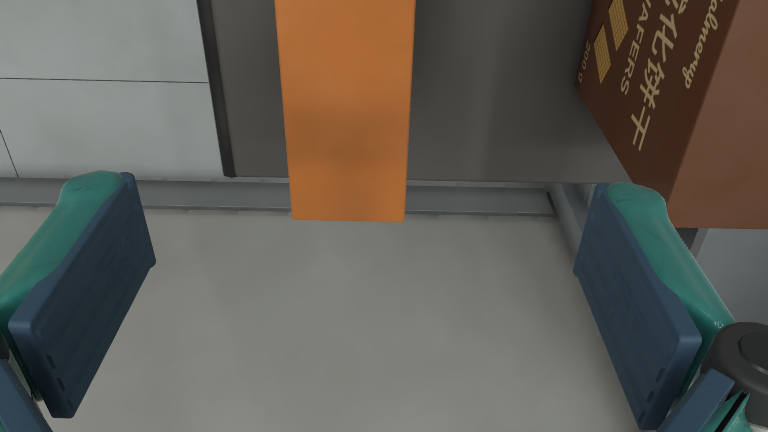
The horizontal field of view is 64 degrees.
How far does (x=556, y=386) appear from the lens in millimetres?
874

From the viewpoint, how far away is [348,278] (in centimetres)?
105.1

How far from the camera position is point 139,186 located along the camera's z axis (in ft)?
4.098

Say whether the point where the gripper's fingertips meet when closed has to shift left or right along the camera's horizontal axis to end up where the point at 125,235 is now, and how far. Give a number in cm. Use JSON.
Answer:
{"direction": "left", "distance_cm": 4.8}

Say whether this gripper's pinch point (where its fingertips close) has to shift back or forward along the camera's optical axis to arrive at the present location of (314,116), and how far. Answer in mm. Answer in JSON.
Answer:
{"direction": "forward", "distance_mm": 130}

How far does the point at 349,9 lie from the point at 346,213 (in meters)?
0.098

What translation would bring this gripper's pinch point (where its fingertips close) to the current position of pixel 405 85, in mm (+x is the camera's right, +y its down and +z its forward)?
(13, -56, 122)

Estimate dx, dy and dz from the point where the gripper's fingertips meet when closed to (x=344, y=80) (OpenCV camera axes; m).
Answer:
(-0.012, -0.058, 0.120)

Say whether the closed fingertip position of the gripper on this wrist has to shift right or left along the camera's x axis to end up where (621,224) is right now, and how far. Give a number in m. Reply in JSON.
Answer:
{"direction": "right", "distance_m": 0.050}

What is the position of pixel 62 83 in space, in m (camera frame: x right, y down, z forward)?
(-0.600, -0.247, 1.145)

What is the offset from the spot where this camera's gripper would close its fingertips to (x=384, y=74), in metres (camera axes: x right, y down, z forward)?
(0.004, -0.060, 0.119)

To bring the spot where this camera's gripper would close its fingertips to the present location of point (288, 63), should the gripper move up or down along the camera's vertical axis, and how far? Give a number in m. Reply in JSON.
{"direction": "up", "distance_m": 0.064}

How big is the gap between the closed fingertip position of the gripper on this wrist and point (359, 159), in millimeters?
146

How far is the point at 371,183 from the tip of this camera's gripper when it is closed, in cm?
15.1

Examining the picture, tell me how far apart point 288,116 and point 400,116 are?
0.160ft

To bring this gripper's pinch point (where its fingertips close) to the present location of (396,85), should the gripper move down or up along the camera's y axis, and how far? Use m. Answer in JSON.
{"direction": "up", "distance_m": 0.056}

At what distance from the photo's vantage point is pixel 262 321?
965mm

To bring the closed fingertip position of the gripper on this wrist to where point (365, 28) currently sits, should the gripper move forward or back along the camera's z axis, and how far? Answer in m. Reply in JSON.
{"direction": "forward", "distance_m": 0.108}

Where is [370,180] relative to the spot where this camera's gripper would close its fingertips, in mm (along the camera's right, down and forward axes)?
(-2, -18, 149)

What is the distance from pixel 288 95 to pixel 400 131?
5.1 cm
